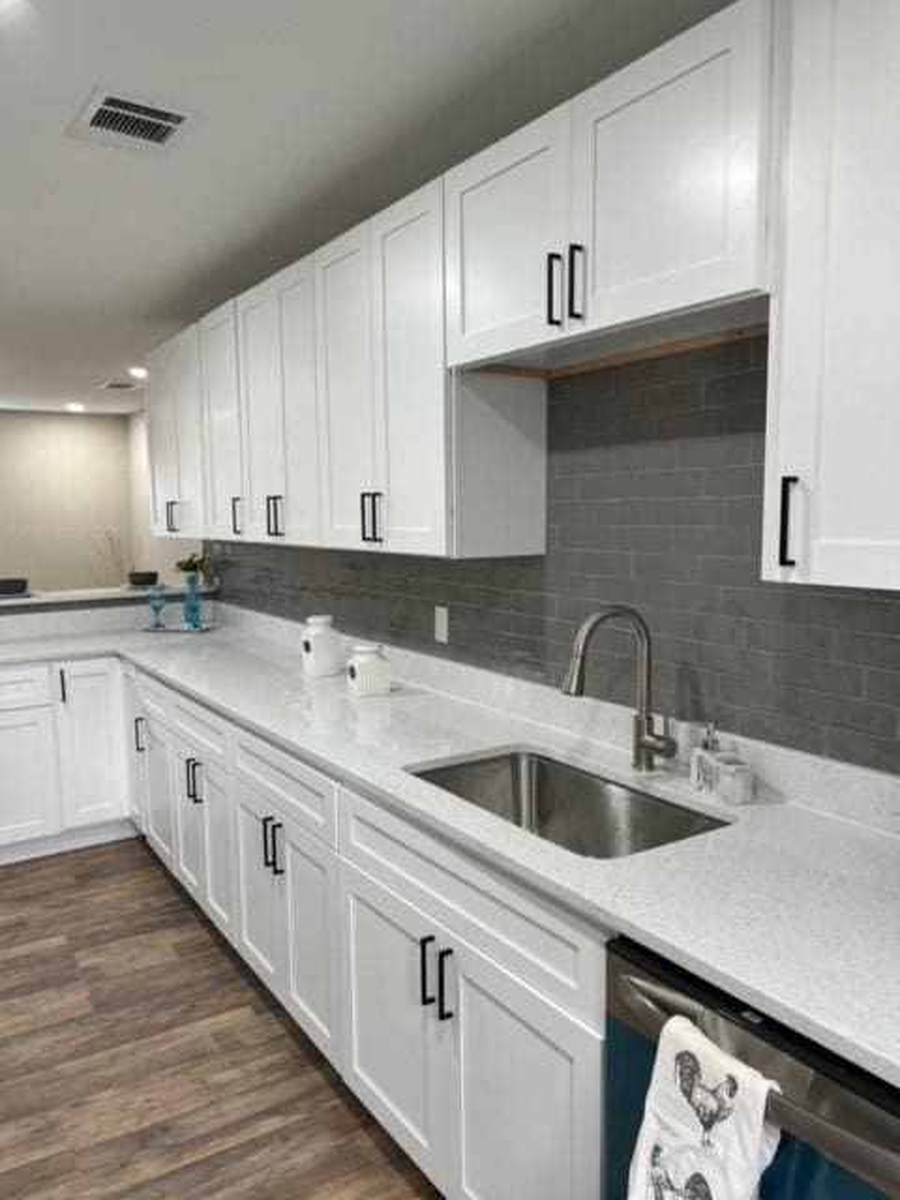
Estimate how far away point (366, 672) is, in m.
2.803
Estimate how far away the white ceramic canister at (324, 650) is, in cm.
315.8
